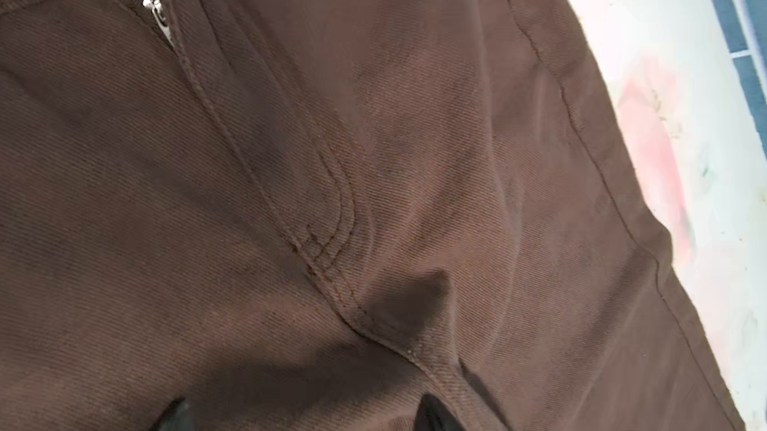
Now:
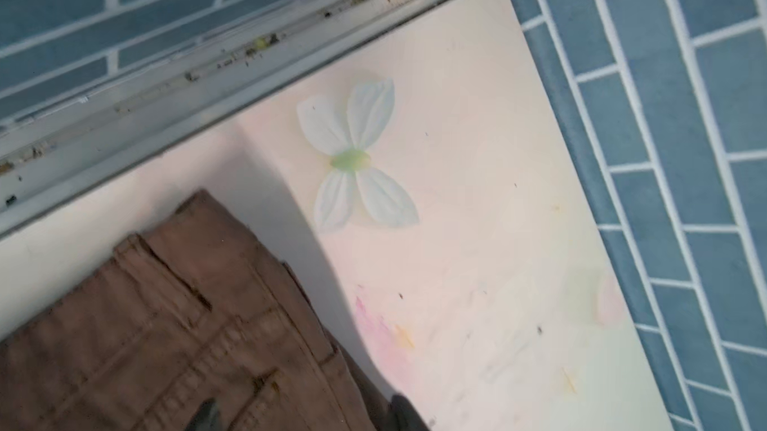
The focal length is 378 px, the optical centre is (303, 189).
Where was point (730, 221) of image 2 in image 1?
out of view
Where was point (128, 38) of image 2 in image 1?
out of view
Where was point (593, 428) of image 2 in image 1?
[663, 47]
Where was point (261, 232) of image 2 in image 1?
out of view
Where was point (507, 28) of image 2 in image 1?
out of view
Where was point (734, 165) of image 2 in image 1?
out of view
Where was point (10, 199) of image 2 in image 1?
out of view
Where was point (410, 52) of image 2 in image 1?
out of view
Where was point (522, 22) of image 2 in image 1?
out of view
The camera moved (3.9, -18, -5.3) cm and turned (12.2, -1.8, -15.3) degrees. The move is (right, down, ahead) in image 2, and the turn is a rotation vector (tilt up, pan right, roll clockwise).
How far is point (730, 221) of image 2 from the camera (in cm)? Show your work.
Same point in image 1: out of view, so can't triangulate
Depth by eye: about 30.9 cm
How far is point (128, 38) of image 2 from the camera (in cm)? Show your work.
Same point in image 1: out of view, so can't triangulate
Depth by eye: about 19.1 cm
